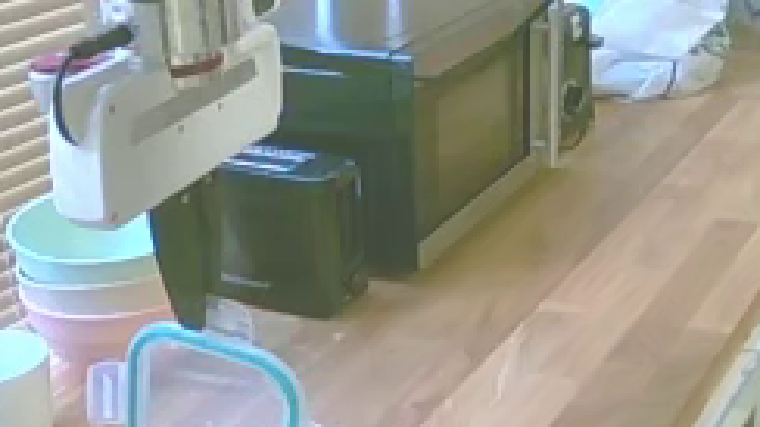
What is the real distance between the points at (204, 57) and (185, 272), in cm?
13.4
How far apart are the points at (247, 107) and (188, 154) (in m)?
0.07
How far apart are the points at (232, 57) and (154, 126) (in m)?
0.08
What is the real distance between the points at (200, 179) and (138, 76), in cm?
9.7
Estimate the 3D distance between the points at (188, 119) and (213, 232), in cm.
8.3
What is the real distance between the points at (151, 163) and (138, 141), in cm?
1.7
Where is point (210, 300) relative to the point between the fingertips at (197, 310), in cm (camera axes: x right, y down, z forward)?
0.8, -0.6, -0.6
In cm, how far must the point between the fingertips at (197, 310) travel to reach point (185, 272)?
3.6
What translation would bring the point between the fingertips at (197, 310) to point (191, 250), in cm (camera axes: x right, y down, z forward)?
0.1, -3.4, -3.9
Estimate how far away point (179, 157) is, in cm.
69.2
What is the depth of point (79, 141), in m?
0.63
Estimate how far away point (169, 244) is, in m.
0.74
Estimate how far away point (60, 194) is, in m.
0.65
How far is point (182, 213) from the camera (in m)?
0.72
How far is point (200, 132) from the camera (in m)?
0.71
